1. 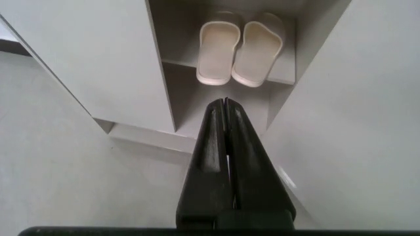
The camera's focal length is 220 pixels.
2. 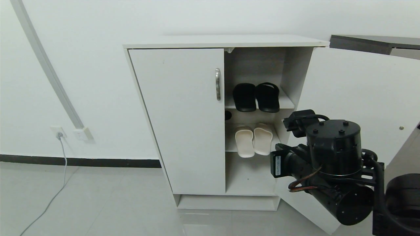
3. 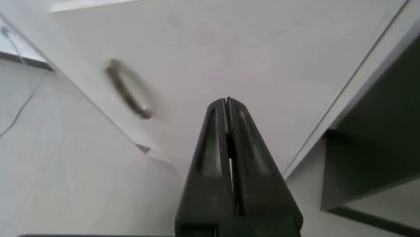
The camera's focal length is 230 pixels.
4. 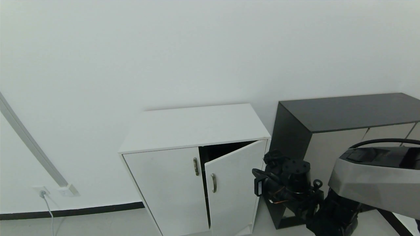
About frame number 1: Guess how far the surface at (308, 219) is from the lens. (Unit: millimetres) About 654 millimeters.
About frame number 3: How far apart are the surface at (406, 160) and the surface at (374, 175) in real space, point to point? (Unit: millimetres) Straight line: 128 millimeters.
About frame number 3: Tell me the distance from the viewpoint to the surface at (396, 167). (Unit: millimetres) The depth is 478 millimeters.
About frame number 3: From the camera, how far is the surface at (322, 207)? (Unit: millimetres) I'd estimate 852 millimeters.
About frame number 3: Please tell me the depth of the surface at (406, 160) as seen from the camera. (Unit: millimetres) Close to 449 millimeters.
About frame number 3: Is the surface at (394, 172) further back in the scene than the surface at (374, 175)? No
